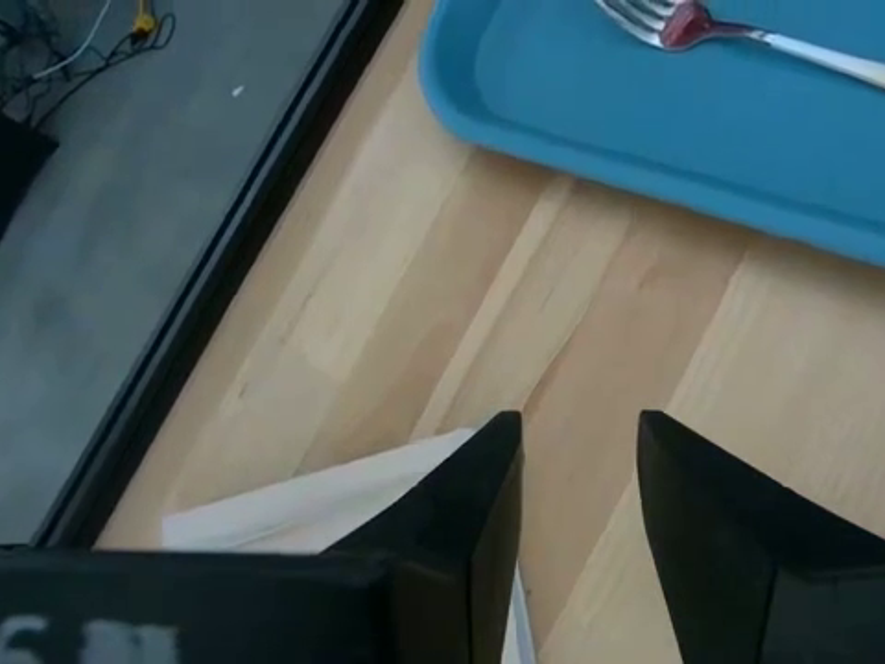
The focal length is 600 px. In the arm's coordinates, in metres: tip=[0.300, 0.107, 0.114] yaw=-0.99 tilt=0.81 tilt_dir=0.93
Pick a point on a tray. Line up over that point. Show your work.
Tray: pixel (727, 130)
Where the gripper would land: (665, 514)
Offset right in the picture ≈ 0.042 m
Offset up in the picture ≈ 0.151 m
Picture right, in the arm's axes = (cos(yaw), sin(yaw)) = (cos(-0.99), sin(-0.99)) = (0.549, -0.836)
Picture up, in the arm's axes = (-sin(yaw), cos(yaw)) = (0.836, 0.549)
Move = offset right × picture right + offset up × picture up = 0.042 × (0.549, -0.836) + 0.151 × (0.836, 0.549) = (0.149, 0.048) m
Target = tip + move = (0.300, 0.107) + (0.149, 0.048) = (0.449, 0.155) m
Length of the move = √(0.149² + 0.048²) = 0.157 m
Lined up before the move (within 0.02 m)? 0.157 ≥ 0.02, so no
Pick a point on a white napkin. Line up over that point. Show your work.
White napkin: pixel (292, 517)
Where the gripper would land: (665, 514)
Offset right in the picture ≈ -0.165 m
Offset up in the picture ≈ 0.005 m
Picture right, in the arm's axes = (cos(yaw), sin(yaw)) = (cos(-0.99), sin(-0.99)) = (0.549, -0.836)
Picture up, in the arm's axes = (-sin(yaw), cos(yaw)) = (0.836, 0.549)
Move = offset right × picture right + offset up × picture up = -0.165 × (0.549, -0.836) + 0.005 × (0.836, 0.549) = (-0.086, 0.141) m
Target = tip + move = (0.300, 0.107) + (-0.086, 0.141) = (0.214, 0.248) m
Length of the move = √((-0.086)² + 0.141²) = 0.165 m
Lined up before the move (within 0.02 m)? 0.165 ≥ 0.02, so no
